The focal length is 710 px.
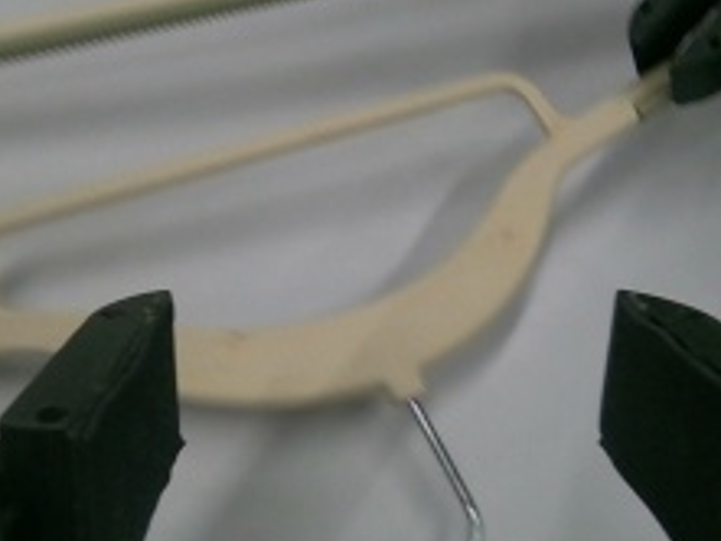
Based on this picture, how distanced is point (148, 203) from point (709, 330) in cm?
14.0

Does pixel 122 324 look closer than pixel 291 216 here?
Yes

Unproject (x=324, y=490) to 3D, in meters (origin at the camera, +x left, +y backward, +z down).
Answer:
(0.008, -0.145, 0.046)

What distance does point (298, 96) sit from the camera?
0.745 ft

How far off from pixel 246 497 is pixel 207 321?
1.74 inches

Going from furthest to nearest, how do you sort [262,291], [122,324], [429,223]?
[429,223] > [262,291] > [122,324]

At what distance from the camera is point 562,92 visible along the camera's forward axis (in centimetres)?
25.7

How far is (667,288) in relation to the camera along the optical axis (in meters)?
0.20

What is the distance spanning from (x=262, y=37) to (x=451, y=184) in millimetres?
86

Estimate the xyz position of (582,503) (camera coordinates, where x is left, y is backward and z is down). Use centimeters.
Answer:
(-4.8, -15.5, 5.1)

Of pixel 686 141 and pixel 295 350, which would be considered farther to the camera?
pixel 686 141

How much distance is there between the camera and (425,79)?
0.808 feet

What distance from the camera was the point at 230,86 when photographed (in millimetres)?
223

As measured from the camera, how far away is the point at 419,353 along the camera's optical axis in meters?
0.17

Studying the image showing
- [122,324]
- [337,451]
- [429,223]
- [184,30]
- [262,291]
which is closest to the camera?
[122,324]

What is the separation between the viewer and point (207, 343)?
0.16 m

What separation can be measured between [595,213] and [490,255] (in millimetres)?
50

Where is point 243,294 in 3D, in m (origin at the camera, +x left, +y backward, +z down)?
(0.029, -0.173, 0.006)

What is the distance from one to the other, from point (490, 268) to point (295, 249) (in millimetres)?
51

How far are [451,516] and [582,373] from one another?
0.05m

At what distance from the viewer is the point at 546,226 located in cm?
19.6

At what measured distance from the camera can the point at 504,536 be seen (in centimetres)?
14.7

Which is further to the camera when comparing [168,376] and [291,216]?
[291,216]
